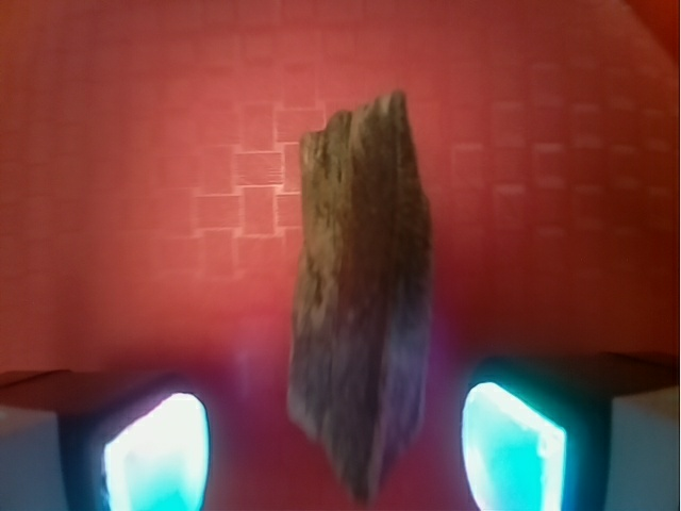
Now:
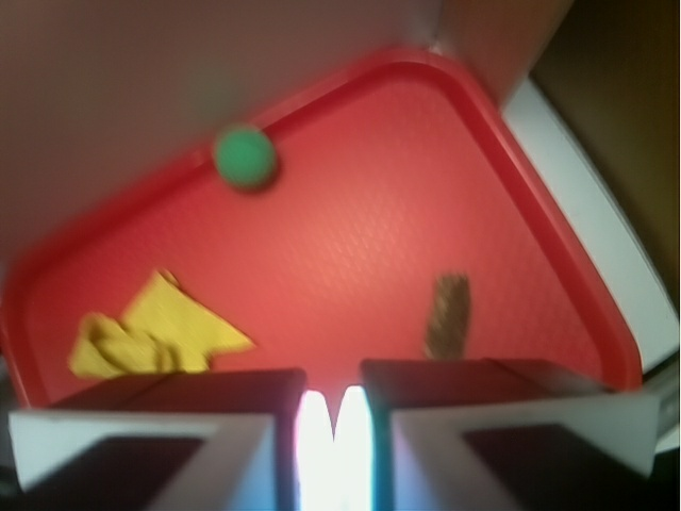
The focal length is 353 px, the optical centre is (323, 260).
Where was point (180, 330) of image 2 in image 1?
out of view
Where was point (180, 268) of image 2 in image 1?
out of view
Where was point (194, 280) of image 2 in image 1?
out of view
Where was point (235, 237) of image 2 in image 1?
out of view
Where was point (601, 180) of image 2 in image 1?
out of view
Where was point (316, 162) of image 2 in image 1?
out of view
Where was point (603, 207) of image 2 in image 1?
out of view
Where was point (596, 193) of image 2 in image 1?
out of view
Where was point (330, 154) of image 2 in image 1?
out of view
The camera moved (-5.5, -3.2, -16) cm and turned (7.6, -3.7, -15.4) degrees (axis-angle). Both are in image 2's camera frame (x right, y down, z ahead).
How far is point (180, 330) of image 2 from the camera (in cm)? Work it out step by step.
Match in image 1: out of view, so can't triangulate
Depth ≈ 22.8 cm
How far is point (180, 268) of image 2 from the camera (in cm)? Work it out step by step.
Match in image 1: out of view, so can't triangulate
Depth ≈ 23.8 cm
